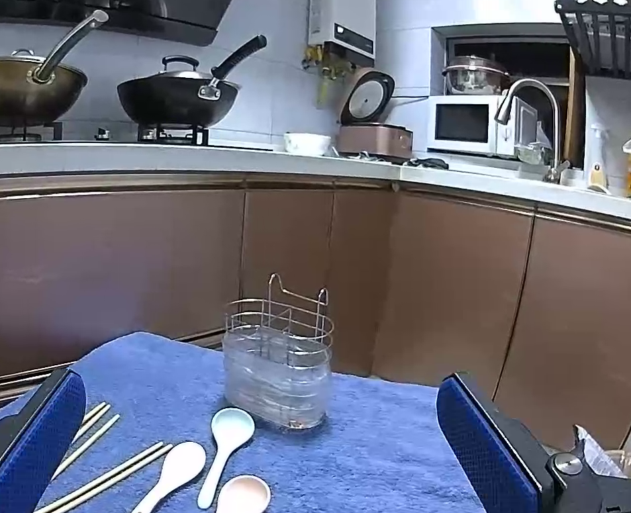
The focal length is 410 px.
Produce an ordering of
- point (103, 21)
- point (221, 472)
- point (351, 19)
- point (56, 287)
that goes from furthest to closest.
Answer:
point (351, 19) → point (56, 287) → point (103, 21) → point (221, 472)

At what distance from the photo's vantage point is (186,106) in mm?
897

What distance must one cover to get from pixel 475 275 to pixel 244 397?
84.4 cm

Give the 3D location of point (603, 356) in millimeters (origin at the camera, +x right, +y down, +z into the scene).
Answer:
(773, 260, 887)

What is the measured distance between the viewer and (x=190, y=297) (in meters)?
0.790

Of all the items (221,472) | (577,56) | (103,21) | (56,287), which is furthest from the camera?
(577,56)

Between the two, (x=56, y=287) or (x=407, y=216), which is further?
(x=407, y=216)

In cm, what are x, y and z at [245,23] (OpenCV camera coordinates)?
(-24.3, -88.7, 139.1)

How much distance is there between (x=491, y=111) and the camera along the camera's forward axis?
1.495m

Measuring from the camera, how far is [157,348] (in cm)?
65.9

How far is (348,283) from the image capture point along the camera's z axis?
1179 millimetres

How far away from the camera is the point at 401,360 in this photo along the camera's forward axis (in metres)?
1.332

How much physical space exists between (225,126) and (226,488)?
130.7 centimetres

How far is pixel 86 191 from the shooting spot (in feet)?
1.930

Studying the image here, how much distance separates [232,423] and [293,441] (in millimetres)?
76

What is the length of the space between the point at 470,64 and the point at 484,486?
1.800 m

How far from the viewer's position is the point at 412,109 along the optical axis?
177.4cm

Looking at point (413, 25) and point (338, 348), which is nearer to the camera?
point (338, 348)

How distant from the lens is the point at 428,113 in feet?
5.654

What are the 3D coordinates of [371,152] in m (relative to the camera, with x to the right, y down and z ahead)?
(0.232, -0.415, 1.637)

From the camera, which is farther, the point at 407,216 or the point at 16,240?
the point at 407,216

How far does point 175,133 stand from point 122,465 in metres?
0.859

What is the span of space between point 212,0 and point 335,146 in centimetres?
86.6
